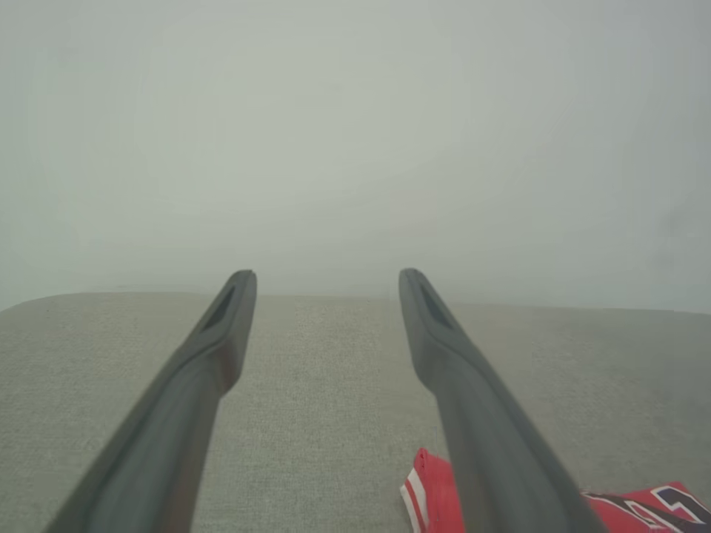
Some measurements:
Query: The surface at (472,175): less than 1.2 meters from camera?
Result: Yes
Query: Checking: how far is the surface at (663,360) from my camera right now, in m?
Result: That's 0.425 meters.
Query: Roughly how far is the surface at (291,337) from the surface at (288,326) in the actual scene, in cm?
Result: They're about 2.7 centimeters apart.
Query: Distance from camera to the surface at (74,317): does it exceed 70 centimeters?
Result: No
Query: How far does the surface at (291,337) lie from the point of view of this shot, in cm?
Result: The depth is 40.1 centimeters.
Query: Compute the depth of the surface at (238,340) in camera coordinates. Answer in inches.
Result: About 3.3 inches from the camera.
